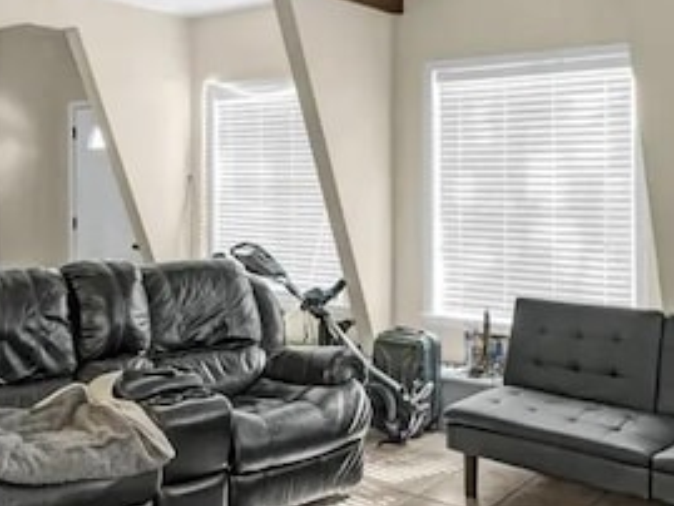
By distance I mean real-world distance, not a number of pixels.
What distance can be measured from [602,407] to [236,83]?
3.55 metres

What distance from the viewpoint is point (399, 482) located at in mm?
4352

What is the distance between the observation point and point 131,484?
3.30m

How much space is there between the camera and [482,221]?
519cm

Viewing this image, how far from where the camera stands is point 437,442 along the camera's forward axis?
16.4 ft

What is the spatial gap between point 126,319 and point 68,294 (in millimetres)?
302

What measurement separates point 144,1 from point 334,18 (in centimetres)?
162

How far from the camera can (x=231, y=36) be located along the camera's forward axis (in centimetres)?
618

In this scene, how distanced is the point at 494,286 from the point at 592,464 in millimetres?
1727

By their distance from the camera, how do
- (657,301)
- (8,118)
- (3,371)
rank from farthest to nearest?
(8,118) → (657,301) → (3,371)

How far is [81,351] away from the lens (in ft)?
13.1

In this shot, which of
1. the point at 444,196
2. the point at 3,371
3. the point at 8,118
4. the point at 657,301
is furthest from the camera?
the point at 8,118

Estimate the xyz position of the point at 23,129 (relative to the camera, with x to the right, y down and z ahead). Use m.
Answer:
(-2.54, -1.01, 6.67)

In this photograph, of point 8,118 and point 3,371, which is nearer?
point 3,371

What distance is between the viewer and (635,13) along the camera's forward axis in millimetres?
3428

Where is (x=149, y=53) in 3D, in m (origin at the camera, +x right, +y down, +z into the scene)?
(-1.39, -1.48, 6.04)

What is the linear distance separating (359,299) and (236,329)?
40.6 inches

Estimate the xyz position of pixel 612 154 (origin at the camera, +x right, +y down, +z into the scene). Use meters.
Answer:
(1.52, -0.56, 4.64)

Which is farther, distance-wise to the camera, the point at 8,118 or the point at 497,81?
the point at 8,118

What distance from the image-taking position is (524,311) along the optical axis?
450cm

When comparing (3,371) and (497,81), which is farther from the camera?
(497,81)

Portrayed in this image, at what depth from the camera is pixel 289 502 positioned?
12.8ft

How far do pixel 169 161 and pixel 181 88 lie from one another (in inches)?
22.7
